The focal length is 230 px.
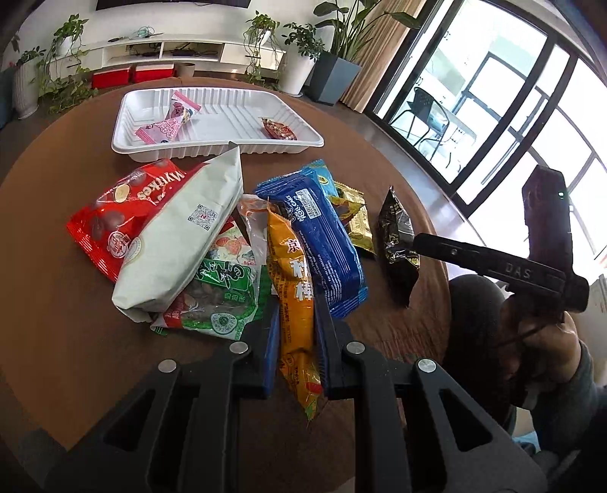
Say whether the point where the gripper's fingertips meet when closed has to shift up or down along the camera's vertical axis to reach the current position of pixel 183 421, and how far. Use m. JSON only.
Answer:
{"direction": "down", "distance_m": 0.023}

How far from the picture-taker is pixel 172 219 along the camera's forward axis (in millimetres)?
140

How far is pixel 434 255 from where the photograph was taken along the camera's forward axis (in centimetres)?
17.7

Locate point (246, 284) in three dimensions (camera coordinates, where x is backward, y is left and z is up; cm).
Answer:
(-16.5, 3.6, -3.2)

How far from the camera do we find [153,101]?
0.30 meters

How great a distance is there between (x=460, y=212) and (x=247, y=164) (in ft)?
7.91

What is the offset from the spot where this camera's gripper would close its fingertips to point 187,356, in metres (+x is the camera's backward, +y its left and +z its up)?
(-0.010, 0.078, -0.049)

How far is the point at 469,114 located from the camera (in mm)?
1778

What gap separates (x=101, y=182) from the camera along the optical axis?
19.4cm

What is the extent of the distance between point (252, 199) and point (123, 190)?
0.388 feet

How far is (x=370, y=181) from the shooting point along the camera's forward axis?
0.38 metres

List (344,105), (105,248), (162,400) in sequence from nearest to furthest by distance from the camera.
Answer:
(162,400), (105,248), (344,105)

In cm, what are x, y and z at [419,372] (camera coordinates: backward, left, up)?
(-6.0, -4.1, -4.4)

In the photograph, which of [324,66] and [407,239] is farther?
[324,66]

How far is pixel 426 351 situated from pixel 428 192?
7.011 feet

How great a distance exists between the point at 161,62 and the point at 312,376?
7.533 feet

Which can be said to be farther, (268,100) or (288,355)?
(268,100)

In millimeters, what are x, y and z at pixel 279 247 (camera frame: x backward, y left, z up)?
(-116, 9, -4)

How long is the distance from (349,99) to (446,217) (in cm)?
179.7

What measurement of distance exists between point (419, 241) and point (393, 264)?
36mm

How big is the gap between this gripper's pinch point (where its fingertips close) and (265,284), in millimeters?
47

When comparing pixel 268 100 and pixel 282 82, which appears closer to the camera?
pixel 268 100

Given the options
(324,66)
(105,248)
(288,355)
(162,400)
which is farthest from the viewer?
(324,66)

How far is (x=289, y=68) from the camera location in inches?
71.49

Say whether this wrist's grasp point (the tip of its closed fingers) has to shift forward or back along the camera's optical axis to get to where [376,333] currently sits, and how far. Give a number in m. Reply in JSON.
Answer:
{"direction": "forward", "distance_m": 0.052}

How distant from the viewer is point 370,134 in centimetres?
222.2

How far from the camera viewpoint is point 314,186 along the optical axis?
0.19 metres
